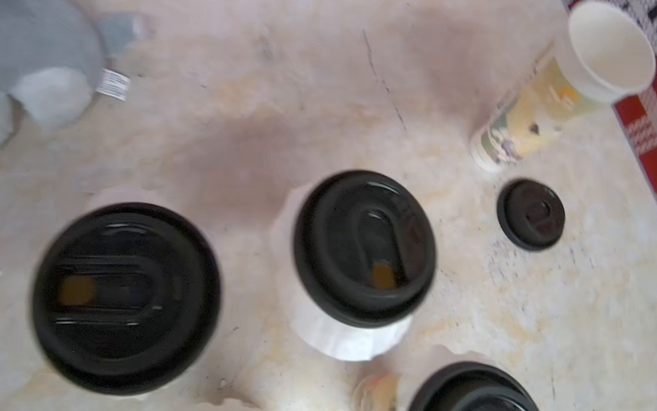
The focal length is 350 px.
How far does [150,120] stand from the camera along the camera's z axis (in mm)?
396

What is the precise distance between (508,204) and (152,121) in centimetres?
42.6

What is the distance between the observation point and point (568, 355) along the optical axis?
1.303ft

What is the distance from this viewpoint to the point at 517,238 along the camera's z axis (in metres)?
0.426

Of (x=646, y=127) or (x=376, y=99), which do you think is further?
(x=646, y=127)

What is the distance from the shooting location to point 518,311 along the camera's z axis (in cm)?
40.4

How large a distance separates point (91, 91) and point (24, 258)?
167mm

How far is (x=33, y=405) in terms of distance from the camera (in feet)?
0.933

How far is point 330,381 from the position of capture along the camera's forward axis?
0.336 m

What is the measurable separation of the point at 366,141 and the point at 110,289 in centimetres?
33.6

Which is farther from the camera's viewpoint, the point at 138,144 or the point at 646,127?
the point at 646,127

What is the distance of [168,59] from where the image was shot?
1.404ft

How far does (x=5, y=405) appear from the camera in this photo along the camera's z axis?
281mm

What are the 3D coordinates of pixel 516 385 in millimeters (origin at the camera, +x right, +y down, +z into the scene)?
(108, 97, 192)

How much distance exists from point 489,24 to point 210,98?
426 mm

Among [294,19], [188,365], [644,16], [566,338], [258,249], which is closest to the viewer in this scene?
[188,365]

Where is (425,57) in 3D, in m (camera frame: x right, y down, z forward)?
(0.135, -0.188, 0.509)

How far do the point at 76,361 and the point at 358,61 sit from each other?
1.433ft

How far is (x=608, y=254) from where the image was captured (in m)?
0.456

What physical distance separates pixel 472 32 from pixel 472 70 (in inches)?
2.54

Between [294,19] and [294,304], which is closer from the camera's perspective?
[294,304]

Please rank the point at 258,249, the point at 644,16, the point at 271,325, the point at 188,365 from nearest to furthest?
1. the point at 188,365
2. the point at 271,325
3. the point at 258,249
4. the point at 644,16

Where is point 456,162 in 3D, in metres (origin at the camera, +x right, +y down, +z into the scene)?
(0.164, -0.049, 0.459)
